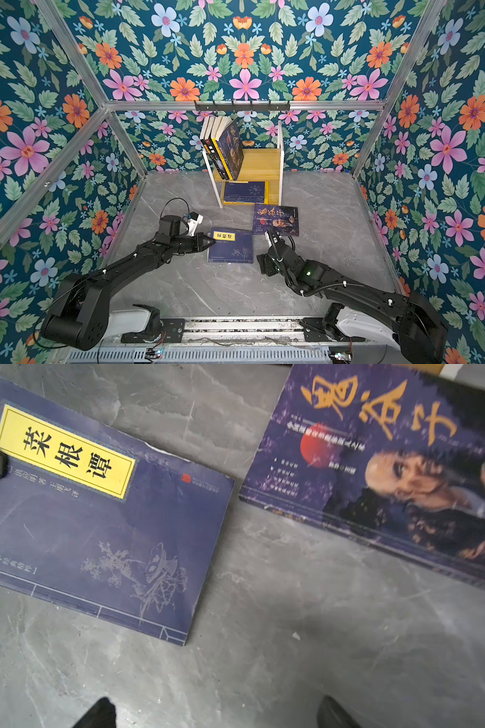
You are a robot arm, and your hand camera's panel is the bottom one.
how far is the hand from the purple portrait book at (410, 466) at the finger tips
(in centimetres)
22.8 cm

Find the gripper displacement, left-right and up-down in the camera view, that aligns it with the navy book at (84, 527). (in centimetres)
9.5 cm to the left, then 1.7 cm up

Given the gripper's current pointing direction, how far ahead of the fingertips is the navy book at (84, 527) in centimetres?
13.0 cm

